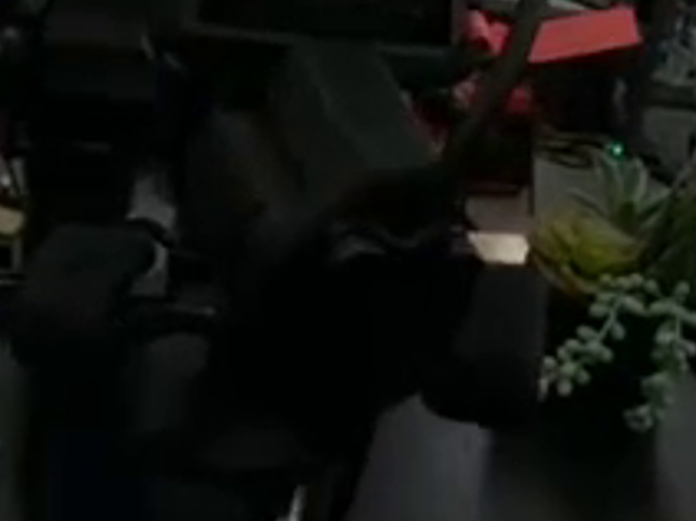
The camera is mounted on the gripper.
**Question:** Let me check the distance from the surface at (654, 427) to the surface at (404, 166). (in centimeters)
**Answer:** around 35.7 cm

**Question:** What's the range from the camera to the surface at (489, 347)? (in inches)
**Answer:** around 13.8 in

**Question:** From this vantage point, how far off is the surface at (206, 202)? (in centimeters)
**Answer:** around 26.9 cm

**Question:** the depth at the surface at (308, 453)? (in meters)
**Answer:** around 0.319 m

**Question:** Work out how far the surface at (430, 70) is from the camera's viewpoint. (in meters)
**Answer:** around 0.282 m

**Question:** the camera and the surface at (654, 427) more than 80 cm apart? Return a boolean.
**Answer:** false

